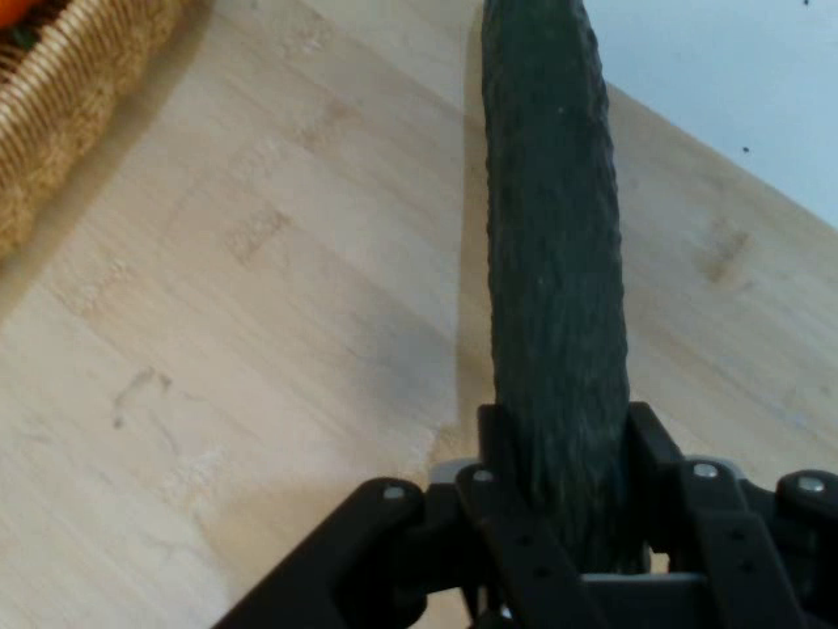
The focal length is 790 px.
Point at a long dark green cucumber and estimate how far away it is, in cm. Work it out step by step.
Pixel: (557, 262)
Endpoints: (490, 288), (622, 280)
Size in pixels = √((622 - 490)² + (288 - 280)²) = 132 px
Real size ≈ 2.9 cm
Depth = focal length × real size / size in pixels = 790 × 2.9 / 132 = 17.4 cm
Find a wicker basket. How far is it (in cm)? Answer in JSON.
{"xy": [67, 92], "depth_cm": 23.0}
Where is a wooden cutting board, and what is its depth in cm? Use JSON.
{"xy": [237, 341], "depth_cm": 25.2}
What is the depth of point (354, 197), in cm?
26.9
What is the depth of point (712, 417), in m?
0.24
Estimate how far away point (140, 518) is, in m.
0.23
